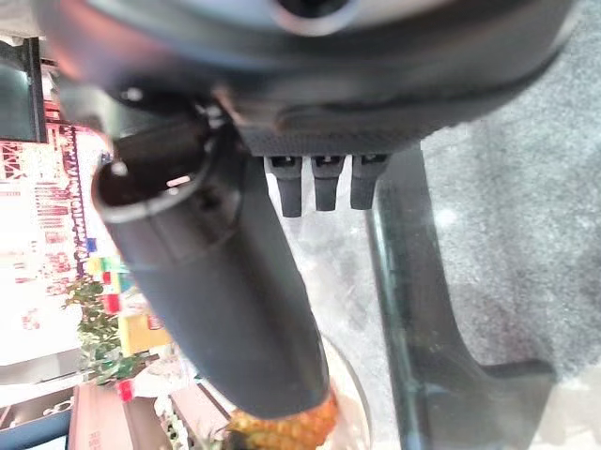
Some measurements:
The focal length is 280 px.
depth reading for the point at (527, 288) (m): 0.413
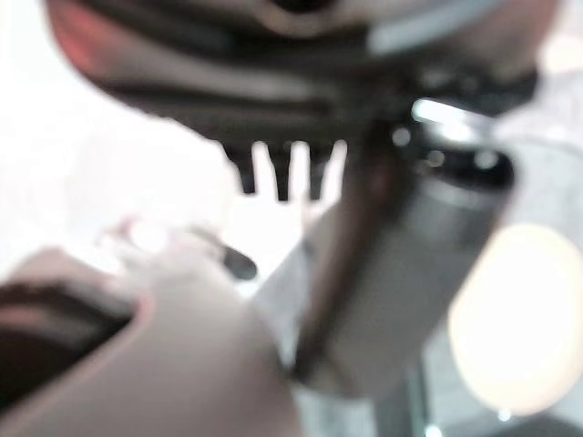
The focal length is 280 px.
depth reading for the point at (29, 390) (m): 0.136
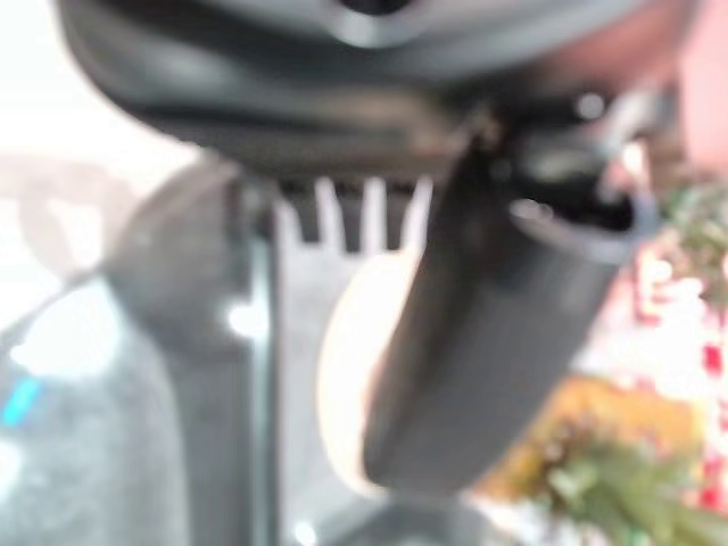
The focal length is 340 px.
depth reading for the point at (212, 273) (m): 0.190
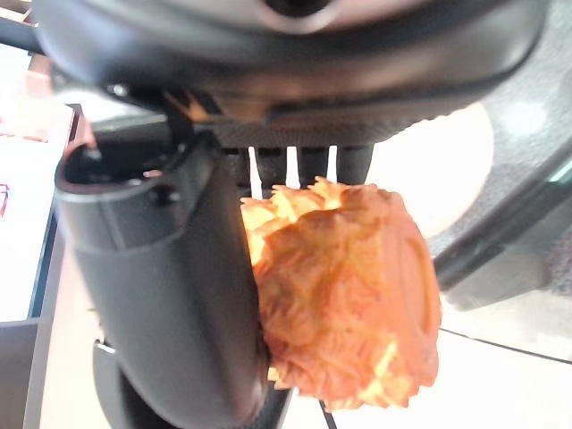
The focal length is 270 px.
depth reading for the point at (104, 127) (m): 0.050
